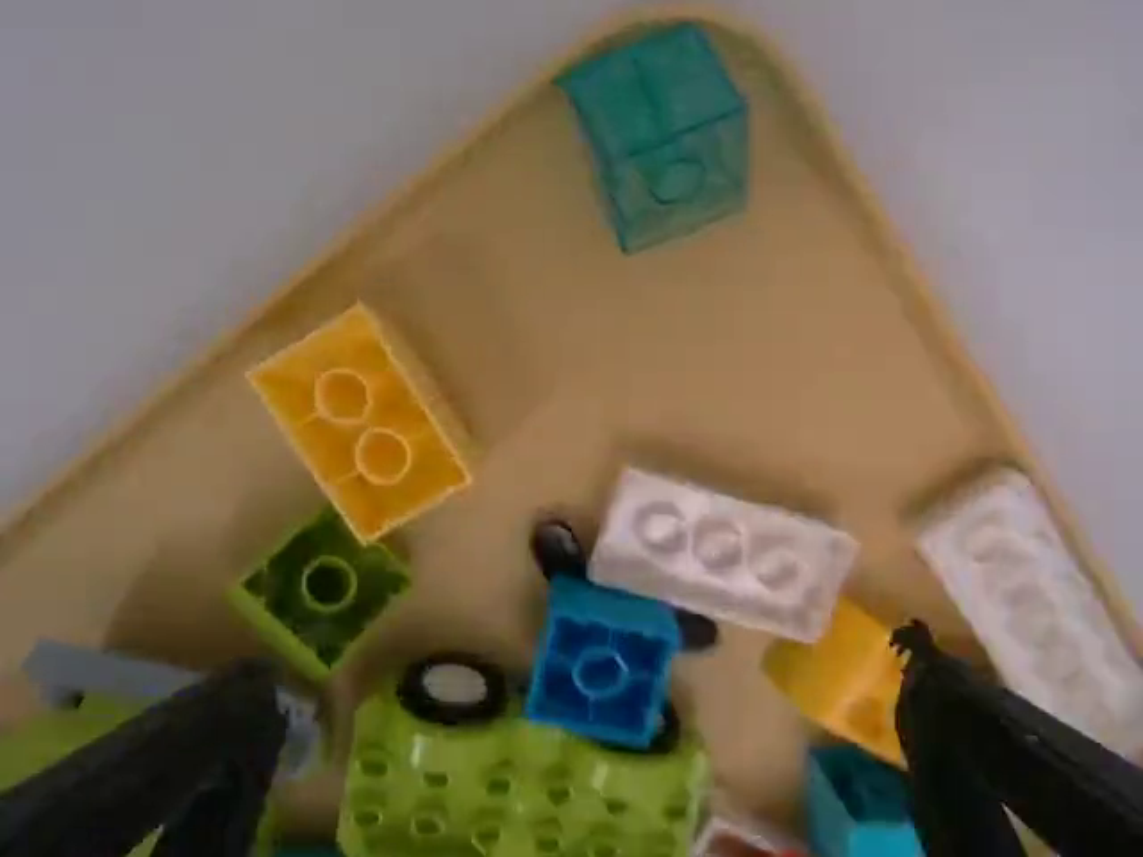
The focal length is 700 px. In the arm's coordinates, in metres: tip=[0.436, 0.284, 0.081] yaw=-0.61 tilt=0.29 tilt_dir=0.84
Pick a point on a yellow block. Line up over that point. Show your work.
Yellow block: at (843, 679)
Going straight down, the gripper lands at: (576, 501)
Gap right in the picture ~ 0.072 m
Gap up in the picture ~ -0.047 m
Picture right, in the arm's axes = (cos(yaw), sin(yaw)) = (cos(-0.61), sin(-0.61)) = (0.820, -0.573)
Picture up, in the arm's axes = (-sin(yaw), cos(yaw)) = (0.573, 0.820)
Move = gap right * picture right + gap up * picture up = 0.072 * (0.820, -0.573) + (-0.047) * (0.573, 0.820) = (0.032, -0.080) m
Goal = tip + move = (0.436, 0.284) + (0.032, -0.080) = (0.468, 0.204) m
Distance to move = sqrt(0.032**2 + (-0.080)**2) = 0.086 m
Lined up already (within 0.02 m)? 0.086 >= 0.02, so no
